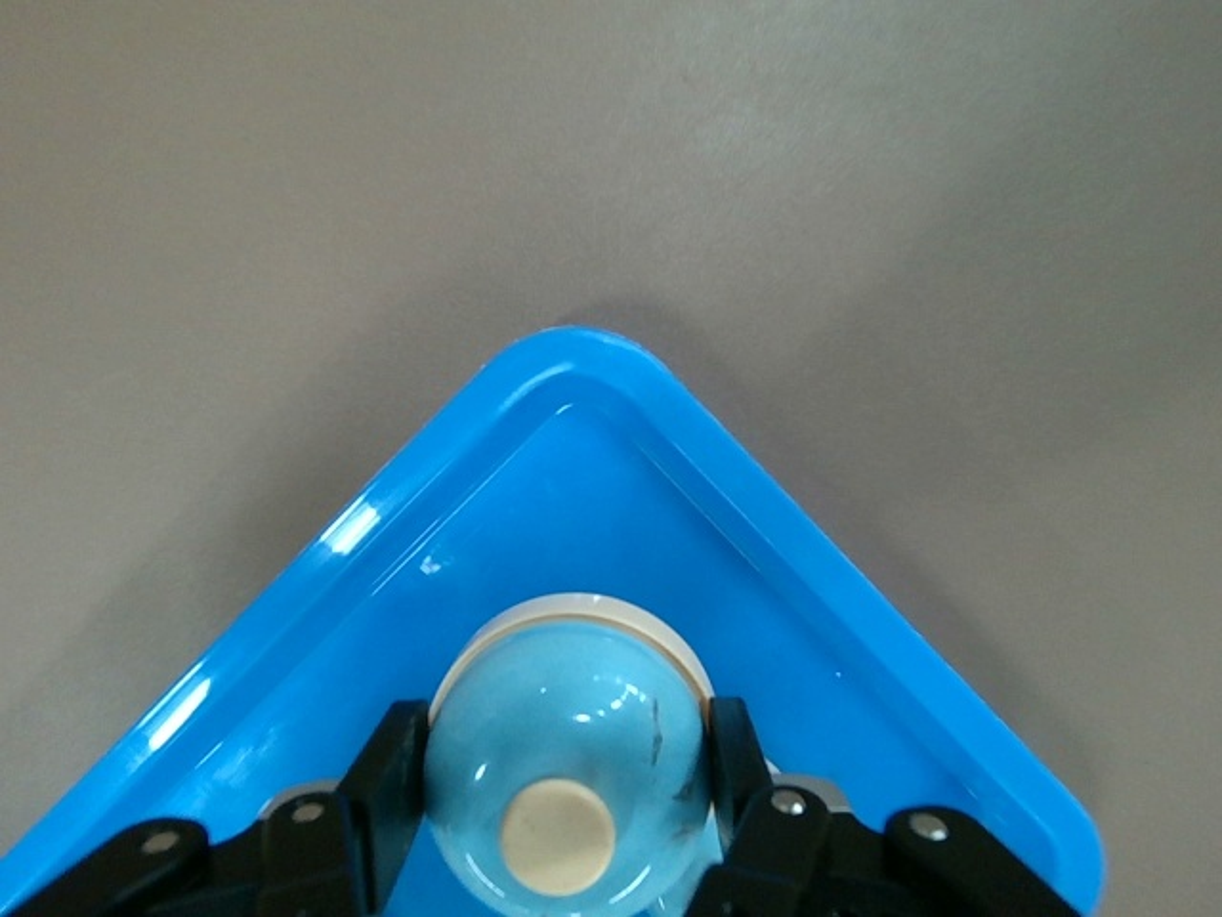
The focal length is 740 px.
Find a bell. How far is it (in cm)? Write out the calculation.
Pixel: (566, 746)
Endpoints: (424, 754), (709, 754)
Span in the image = 709 - 424 = 285 px
True span ≈ 5.3 cm
Distance = focal length · true span / span in the image = 740 · 5.3 / 285 = 13.8 cm
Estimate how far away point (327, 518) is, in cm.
26.0
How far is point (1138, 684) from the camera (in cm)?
26.0
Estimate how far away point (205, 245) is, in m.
0.247
